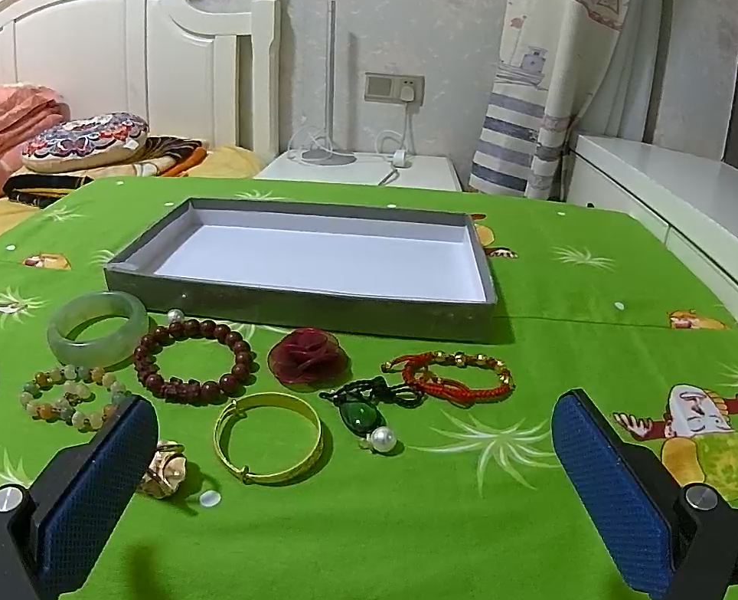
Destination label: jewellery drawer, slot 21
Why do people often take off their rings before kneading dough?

They take them off so that sticky dough doesn't get caught in the rings.

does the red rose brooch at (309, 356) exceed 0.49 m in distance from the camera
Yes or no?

no

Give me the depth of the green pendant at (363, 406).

0.261 m

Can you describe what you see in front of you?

Several pieces of jewellery and an empty shallow box are laid out on a bright green patterned cloth, with a bed and white furniture behind.

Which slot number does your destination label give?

The label gives slot 21.

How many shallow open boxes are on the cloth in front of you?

Just one

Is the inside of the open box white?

Yes, it is white

